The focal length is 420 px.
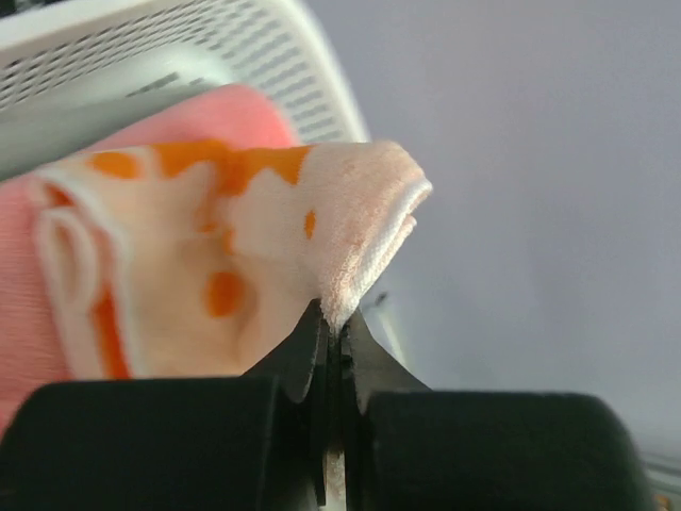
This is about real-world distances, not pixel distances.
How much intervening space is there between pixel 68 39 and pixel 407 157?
0.574 ft

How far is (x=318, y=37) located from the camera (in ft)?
0.983

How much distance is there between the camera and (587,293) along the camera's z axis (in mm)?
381

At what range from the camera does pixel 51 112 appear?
221 mm

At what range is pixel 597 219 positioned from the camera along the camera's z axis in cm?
33.6

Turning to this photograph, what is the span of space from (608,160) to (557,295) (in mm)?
143

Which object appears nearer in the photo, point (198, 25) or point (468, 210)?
point (198, 25)

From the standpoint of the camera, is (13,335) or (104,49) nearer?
(13,335)

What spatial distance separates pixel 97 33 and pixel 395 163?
0.180m

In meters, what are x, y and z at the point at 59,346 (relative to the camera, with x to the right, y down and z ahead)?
(-0.106, 0.033, 0.154)

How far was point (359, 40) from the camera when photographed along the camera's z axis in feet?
1.108

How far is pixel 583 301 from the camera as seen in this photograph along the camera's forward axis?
0.388m

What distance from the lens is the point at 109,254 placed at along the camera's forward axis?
154 mm

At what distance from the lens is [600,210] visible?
330mm

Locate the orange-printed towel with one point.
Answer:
(245,245)

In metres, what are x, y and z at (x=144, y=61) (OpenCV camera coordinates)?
(-0.136, -0.136, 0.282)

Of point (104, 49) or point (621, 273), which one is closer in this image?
point (104, 49)

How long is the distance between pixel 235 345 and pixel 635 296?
0.356m
